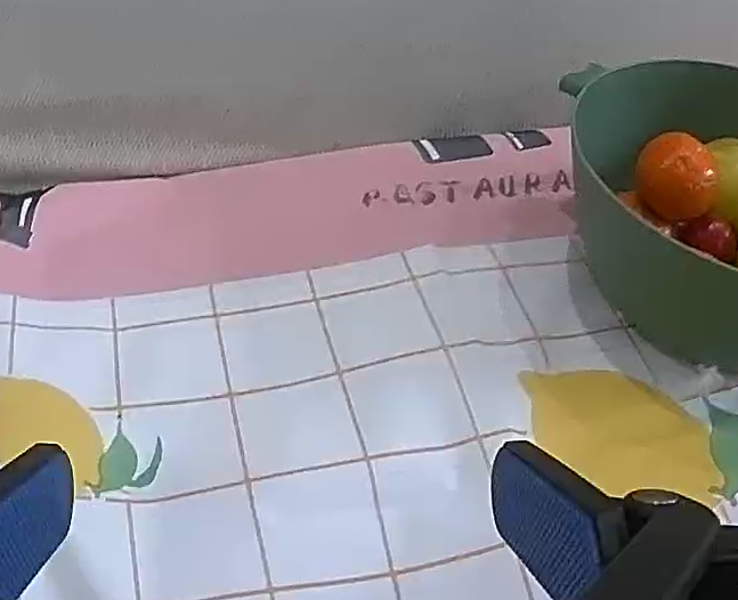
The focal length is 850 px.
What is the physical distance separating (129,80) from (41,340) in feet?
0.591

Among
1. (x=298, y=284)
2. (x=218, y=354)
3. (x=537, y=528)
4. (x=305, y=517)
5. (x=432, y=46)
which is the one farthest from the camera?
(x=432, y=46)

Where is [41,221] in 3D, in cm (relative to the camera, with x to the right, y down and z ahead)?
(-17.4, -4.1, 42.8)

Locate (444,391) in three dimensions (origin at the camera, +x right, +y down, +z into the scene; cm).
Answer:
(3.3, 3.9, 36.5)

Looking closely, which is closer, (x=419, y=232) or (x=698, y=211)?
(x=698, y=211)

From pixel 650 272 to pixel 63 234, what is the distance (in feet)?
0.953

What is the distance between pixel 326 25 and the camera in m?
0.484

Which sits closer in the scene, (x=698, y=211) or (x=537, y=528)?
(x=537, y=528)

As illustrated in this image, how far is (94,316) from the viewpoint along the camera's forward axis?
1.269ft

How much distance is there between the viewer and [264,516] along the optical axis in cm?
31.9

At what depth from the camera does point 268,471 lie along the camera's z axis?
33.3 centimetres

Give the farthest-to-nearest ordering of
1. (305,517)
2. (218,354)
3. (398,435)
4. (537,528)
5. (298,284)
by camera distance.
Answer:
(298,284), (218,354), (398,435), (305,517), (537,528)

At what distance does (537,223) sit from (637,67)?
0.101 metres

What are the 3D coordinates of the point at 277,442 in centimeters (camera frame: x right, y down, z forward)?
(-3.7, 5.8, 34.5)

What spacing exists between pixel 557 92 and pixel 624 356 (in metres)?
0.220

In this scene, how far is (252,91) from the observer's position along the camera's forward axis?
49.0cm

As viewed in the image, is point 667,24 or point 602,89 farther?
point 667,24

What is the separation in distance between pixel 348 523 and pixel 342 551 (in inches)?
0.50

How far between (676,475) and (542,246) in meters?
0.148

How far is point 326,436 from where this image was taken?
348 millimetres

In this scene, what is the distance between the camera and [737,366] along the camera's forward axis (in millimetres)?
366

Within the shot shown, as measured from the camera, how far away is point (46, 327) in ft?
1.225

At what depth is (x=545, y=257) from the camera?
1.427 feet
